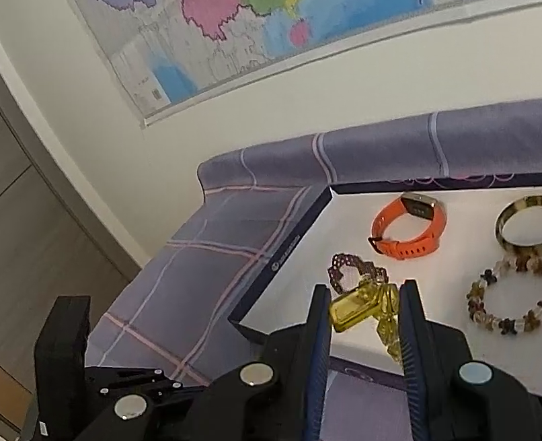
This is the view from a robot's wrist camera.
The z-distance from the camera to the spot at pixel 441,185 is 34 centimetres.
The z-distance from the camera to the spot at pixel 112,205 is 146 centimetres.
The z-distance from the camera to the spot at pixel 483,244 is 29 centimetres.
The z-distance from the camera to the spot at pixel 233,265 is 48 centimetres.
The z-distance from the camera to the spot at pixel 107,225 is 152 centimetres.
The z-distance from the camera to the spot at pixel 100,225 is 150 centimetres.
